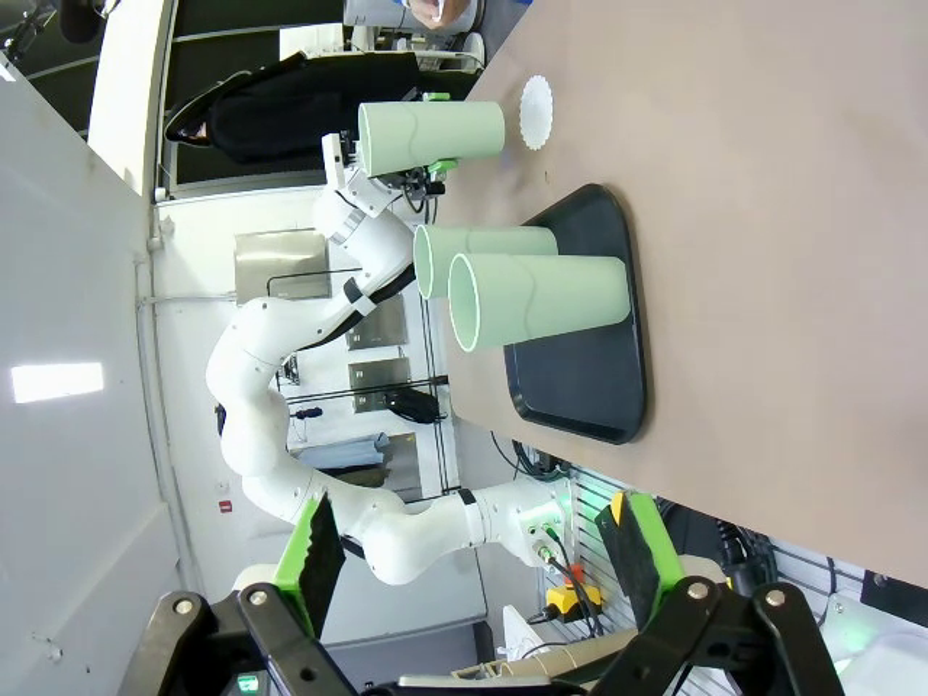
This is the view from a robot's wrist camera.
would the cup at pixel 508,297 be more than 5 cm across Yes.
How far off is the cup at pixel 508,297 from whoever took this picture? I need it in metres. Around 0.428 m.
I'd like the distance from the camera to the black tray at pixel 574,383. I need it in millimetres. Around 611 mm.
